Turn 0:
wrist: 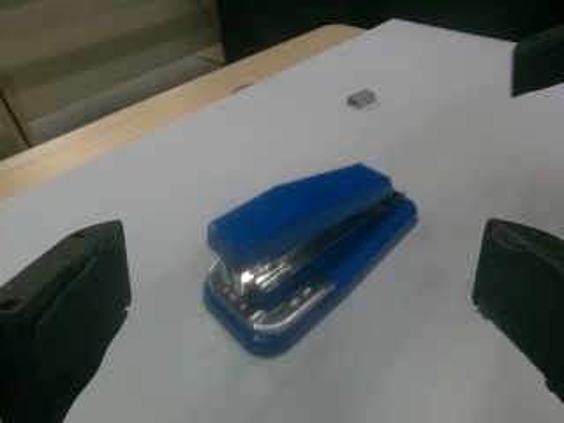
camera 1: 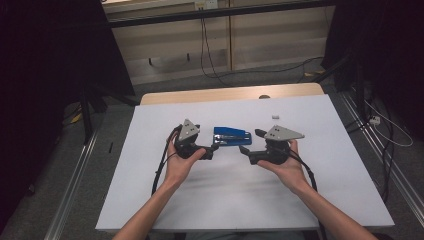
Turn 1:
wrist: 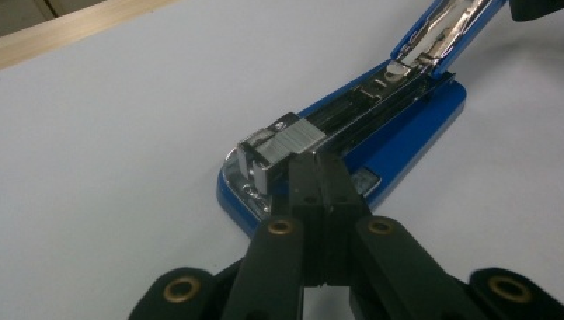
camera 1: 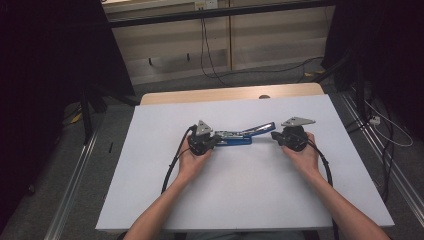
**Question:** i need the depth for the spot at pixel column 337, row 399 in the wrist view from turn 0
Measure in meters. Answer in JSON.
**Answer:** {"estimate_m": 0.163}

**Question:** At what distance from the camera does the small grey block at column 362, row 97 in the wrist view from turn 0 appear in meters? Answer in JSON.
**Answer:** {"estimate_m": 0.349}

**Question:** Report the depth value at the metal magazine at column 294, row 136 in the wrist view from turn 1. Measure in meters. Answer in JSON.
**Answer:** {"estimate_m": 0.093}

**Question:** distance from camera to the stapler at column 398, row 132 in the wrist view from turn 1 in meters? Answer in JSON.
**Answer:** {"estimate_m": 0.139}

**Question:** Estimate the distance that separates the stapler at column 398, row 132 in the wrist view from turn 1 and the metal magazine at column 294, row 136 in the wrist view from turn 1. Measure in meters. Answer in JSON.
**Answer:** {"estimate_m": 0.067}

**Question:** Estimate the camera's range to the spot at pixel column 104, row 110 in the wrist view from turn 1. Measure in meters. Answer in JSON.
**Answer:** {"estimate_m": 0.170}

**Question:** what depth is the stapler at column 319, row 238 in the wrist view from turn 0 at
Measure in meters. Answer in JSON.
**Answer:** {"estimate_m": 0.196}

